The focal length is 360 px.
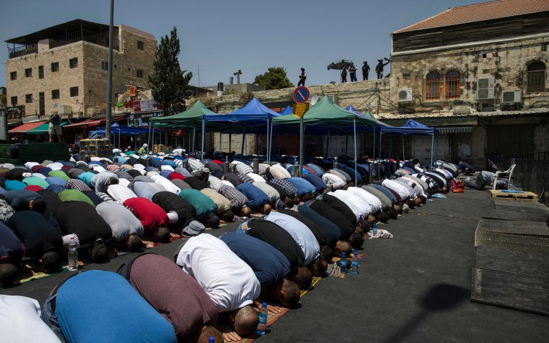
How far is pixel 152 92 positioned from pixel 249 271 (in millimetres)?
26236

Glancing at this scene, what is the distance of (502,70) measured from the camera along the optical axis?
65.8ft

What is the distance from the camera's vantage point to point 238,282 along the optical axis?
3.44 metres

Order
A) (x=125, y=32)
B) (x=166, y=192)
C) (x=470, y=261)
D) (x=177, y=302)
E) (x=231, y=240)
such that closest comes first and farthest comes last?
1. (x=177, y=302)
2. (x=231, y=240)
3. (x=470, y=261)
4. (x=166, y=192)
5. (x=125, y=32)

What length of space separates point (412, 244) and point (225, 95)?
23.7 m

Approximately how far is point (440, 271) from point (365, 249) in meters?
1.33

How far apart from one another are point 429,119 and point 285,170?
13.2m

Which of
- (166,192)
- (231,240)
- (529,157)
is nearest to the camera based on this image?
(231,240)

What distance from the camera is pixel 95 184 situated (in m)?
7.93

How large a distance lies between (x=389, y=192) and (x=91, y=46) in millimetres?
32837

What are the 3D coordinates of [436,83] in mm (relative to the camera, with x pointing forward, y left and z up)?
(21891, -9691, 5266)

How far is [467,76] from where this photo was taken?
20.9 meters

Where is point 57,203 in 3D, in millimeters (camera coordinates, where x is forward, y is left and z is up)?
(5805, 3452, -514)

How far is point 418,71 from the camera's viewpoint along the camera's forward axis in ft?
72.7

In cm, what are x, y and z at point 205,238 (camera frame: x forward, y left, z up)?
(382, 72, -70)

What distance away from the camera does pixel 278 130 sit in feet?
65.4

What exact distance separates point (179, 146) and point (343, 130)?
15216mm

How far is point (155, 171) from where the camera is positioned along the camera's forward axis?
34.0 ft

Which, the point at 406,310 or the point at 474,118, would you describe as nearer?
the point at 406,310

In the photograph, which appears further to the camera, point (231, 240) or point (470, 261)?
point (470, 261)

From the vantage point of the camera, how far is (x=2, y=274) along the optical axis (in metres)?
4.16

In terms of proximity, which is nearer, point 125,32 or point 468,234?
point 468,234

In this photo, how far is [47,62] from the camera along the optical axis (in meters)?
35.2
